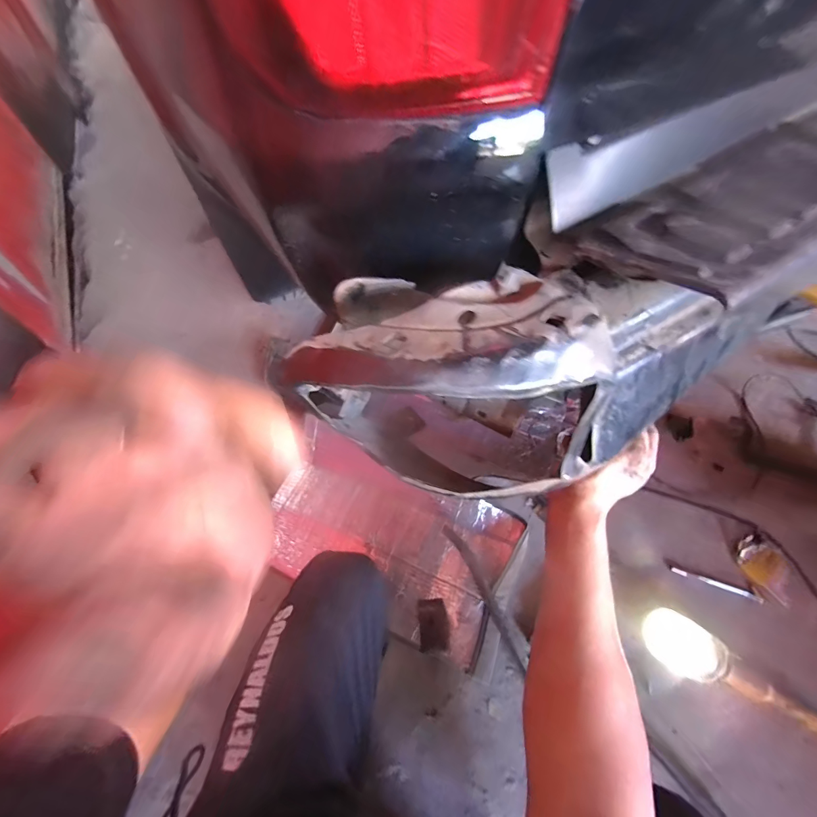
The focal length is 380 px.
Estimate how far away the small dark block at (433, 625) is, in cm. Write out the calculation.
Edge pixels: (432, 598), (436, 653)
Physical size ≈ 11.1 cm
Size in pixels = √((436 - 432)² + (653 - 598)²) = 55 px
Depth = focal length × physical size / size in pixels = 380 × 11.1 / 55 = 76.7 cm
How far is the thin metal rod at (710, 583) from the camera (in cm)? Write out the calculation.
Edge pixels: (667, 568), (761, 599)
Physical size ≈ 21.0 cm
Size in pixels = √((761 - 667)² + (599 - 568)²) = 99 px
Depth = focal length × physical size / size in pixels = 380 × 21.0 / 99 = 80.6 cm
